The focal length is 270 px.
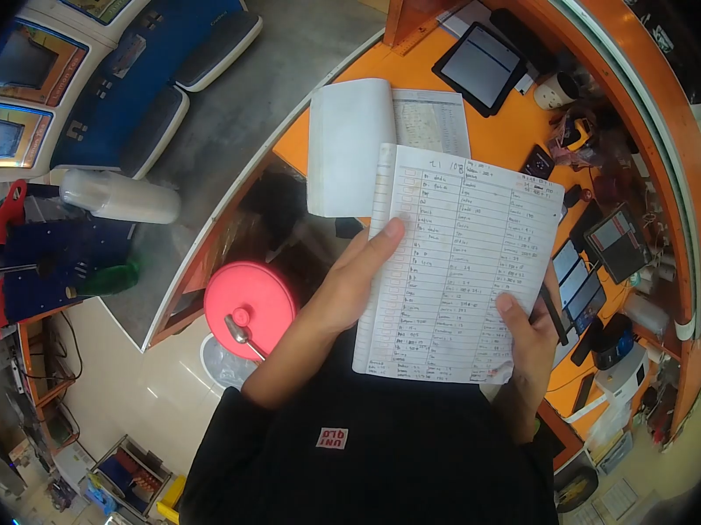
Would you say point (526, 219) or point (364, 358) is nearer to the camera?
point (526, 219)

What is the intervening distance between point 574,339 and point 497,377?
2.206 feet

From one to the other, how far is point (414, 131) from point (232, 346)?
84.5 centimetres

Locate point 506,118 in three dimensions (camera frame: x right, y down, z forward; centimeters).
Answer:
(39.5, -36.3, 52.4)

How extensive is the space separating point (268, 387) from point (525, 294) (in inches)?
12.08

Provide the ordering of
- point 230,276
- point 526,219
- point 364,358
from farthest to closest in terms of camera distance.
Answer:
point 230,276
point 364,358
point 526,219

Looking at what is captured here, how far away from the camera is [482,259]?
0.22 meters

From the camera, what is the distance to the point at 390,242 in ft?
0.64

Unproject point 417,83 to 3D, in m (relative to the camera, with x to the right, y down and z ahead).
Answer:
(0.158, -0.416, 0.513)

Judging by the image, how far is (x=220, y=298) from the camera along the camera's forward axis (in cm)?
81.1

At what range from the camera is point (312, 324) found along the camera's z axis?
23.6cm

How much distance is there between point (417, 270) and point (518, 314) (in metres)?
0.11

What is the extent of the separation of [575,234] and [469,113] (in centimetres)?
44.5

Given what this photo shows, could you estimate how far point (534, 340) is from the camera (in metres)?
0.20

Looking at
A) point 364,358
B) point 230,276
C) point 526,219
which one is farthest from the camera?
point 230,276

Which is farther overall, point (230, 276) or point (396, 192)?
point (230, 276)

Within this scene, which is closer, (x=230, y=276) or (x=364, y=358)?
(x=364, y=358)

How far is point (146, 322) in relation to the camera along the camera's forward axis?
24.57 inches

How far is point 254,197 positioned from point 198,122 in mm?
404

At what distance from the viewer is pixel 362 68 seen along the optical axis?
51.1 cm

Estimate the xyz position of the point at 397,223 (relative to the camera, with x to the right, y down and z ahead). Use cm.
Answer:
(3.5, -2.9, 19.6)

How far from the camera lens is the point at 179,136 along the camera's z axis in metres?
0.56

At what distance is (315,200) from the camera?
1.838 feet
